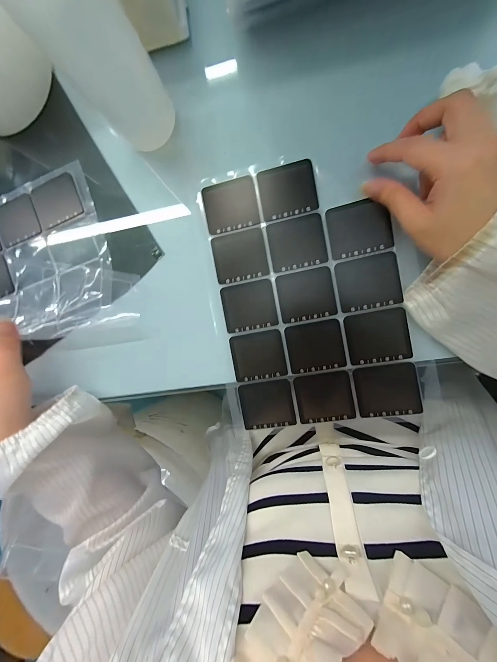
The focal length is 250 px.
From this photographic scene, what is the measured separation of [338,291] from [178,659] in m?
0.292

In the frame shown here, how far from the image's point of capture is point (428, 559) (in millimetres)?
175

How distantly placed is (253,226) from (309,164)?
3.12 inches

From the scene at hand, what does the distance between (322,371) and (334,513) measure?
0.124 metres

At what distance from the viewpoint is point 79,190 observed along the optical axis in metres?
0.287

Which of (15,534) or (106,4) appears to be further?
(15,534)

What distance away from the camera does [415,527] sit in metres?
0.193

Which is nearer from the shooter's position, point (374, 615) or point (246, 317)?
point (374, 615)

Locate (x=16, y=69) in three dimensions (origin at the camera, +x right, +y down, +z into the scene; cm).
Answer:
(-23.3, -26.3, 25.2)

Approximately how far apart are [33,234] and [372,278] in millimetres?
382

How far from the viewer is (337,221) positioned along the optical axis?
24.4 centimetres

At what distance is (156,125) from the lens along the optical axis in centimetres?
24.0

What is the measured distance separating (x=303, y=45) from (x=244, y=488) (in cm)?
49.5

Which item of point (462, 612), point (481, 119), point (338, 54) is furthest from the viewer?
point (338, 54)

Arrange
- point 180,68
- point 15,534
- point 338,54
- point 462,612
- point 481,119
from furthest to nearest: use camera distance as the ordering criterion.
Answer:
1. point 15,534
2. point 338,54
3. point 180,68
4. point 481,119
5. point 462,612

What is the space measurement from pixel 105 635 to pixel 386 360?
12.62 inches

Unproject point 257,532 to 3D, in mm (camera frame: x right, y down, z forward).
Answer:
(8, 181, 225)

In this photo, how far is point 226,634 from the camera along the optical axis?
15.9 centimetres

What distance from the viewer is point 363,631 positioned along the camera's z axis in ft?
0.486

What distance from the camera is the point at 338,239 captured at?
0.808ft

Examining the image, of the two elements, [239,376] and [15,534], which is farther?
[15,534]

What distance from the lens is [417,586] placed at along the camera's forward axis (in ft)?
0.545

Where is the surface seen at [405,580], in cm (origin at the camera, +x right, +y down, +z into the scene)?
(10.6, 16.9, 17.0)
